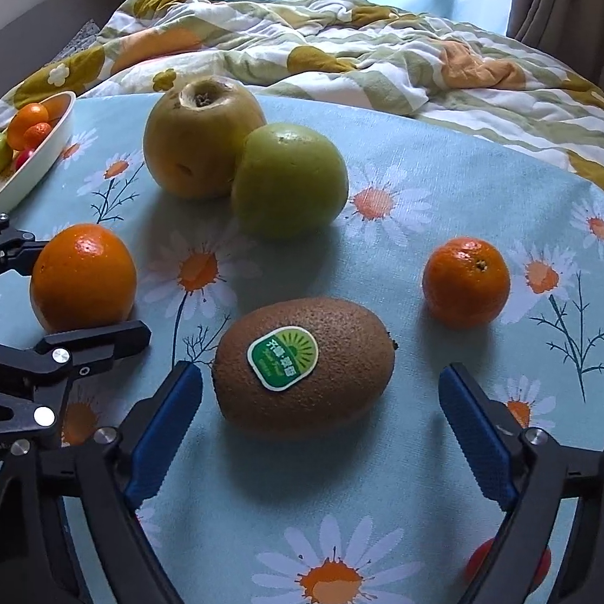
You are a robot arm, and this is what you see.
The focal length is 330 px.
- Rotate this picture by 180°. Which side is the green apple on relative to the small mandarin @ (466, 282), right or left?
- Right.
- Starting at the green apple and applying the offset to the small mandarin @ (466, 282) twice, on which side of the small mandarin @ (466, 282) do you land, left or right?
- Right.
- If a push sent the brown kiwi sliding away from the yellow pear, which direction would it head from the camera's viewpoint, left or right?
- Right.
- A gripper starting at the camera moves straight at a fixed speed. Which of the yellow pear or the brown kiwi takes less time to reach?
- The brown kiwi.
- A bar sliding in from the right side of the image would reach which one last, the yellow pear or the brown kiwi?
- The yellow pear.
